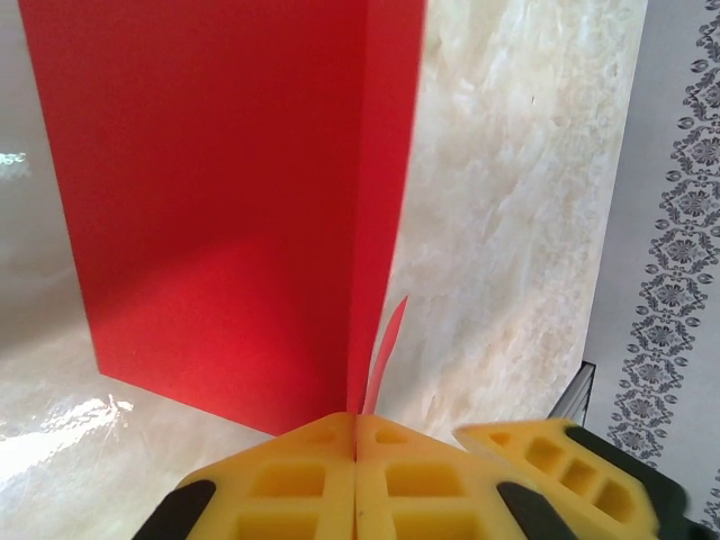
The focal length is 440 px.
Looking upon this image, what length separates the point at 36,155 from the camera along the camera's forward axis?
0.287 ft

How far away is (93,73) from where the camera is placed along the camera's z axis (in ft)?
0.292

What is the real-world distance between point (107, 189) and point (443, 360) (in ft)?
0.662

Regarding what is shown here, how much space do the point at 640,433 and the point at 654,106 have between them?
461 mm

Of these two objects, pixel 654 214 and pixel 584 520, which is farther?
pixel 654 214

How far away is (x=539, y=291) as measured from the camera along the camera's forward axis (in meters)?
0.364

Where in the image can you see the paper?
(225, 203)

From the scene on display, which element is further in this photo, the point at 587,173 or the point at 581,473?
the point at 587,173

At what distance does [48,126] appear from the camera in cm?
8.8

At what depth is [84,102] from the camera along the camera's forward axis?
0.090 m

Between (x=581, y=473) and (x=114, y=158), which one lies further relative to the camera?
(x=581, y=473)

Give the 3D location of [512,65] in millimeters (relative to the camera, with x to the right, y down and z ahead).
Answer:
(86, -111, 236)

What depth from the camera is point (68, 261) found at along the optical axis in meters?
0.096

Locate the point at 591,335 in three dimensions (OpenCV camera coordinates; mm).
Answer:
(346, 90, 638)

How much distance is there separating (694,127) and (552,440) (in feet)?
1.759

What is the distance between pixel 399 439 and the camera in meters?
0.078

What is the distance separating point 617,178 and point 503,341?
364 millimetres

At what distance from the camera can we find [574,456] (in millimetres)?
129
